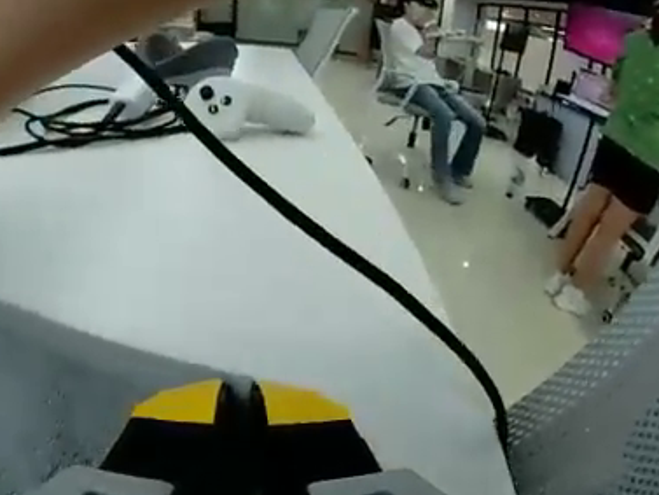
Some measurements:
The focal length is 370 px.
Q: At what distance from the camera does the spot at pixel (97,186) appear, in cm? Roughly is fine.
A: The spot at pixel (97,186) sits about 22 cm away.
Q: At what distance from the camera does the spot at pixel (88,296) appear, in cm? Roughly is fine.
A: The spot at pixel (88,296) sits about 14 cm away.
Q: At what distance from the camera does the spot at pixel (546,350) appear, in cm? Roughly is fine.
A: The spot at pixel (546,350) sits about 141 cm away.
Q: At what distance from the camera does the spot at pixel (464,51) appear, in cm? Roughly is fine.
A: The spot at pixel (464,51) sits about 539 cm away.
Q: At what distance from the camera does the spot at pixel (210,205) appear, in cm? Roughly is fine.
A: The spot at pixel (210,205) sits about 23 cm away.
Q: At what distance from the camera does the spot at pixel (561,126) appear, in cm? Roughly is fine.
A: The spot at pixel (561,126) sits about 340 cm away.
